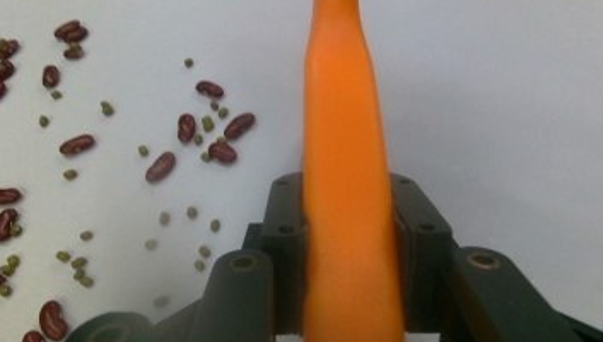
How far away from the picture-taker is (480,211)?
0.164 metres

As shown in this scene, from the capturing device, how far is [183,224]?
0.547 feet

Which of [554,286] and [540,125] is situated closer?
[554,286]

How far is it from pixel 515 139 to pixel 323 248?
14.6cm

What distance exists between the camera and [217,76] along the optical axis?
20.7 cm

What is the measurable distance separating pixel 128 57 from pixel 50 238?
109 mm

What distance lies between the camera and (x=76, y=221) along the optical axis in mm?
170

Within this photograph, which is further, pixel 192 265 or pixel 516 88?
pixel 516 88

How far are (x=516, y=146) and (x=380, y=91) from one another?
0.072m

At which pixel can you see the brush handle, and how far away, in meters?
[344, 105], 0.079 meters

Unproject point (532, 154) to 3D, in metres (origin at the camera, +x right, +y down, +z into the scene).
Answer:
(0.111, -0.008, 0.176)

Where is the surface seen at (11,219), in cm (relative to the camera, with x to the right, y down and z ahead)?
(-13.2, 2.2, 16.9)

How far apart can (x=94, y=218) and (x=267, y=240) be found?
0.425ft

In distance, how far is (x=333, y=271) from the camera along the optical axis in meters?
0.077

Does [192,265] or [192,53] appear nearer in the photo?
[192,265]

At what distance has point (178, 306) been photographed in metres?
0.150

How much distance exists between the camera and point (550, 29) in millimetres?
212

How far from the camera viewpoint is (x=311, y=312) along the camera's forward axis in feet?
0.250
